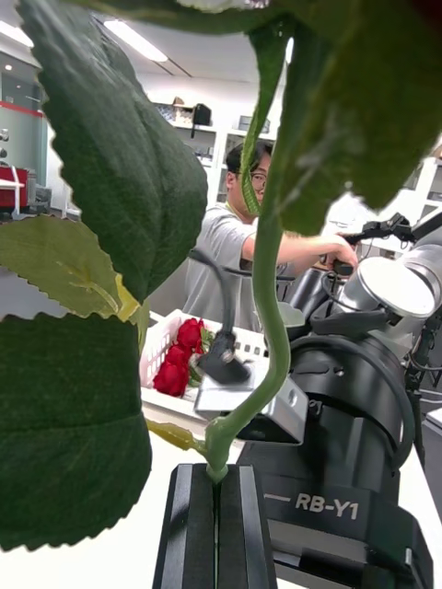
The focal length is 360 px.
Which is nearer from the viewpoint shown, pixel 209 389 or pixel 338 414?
pixel 209 389

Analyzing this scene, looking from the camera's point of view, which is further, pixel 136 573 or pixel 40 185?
pixel 40 185

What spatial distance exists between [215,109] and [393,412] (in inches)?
232.46

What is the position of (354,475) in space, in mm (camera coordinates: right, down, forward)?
(68, 90, 179)

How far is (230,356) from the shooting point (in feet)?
0.51

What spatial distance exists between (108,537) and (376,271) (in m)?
0.46

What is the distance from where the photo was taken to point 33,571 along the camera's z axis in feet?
1.35

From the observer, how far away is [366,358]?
8.96 inches

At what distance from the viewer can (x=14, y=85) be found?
15.808ft

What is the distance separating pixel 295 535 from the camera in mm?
172

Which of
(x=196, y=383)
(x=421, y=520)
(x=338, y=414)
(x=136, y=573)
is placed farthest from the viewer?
(x=196, y=383)

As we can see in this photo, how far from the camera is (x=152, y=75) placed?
5.50 meters

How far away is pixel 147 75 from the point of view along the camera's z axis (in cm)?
550.6

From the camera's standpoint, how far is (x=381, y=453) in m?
0.20

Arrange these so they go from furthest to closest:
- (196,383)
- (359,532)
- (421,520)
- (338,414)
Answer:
(196,383)
(421,520)
(338,414)
(359,532)

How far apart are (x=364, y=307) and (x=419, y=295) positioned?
47mm

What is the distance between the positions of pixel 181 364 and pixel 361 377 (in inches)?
23.46

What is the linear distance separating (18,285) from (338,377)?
3581 millimetres

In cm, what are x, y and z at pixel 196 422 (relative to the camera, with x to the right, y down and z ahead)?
(-4.4, 25.2, 70.9)

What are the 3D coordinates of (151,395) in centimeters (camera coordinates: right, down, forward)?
(-13.3, 19.9, 71.3)

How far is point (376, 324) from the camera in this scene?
10.22 inches

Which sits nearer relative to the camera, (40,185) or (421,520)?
(421,520)

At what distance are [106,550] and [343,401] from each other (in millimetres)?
411
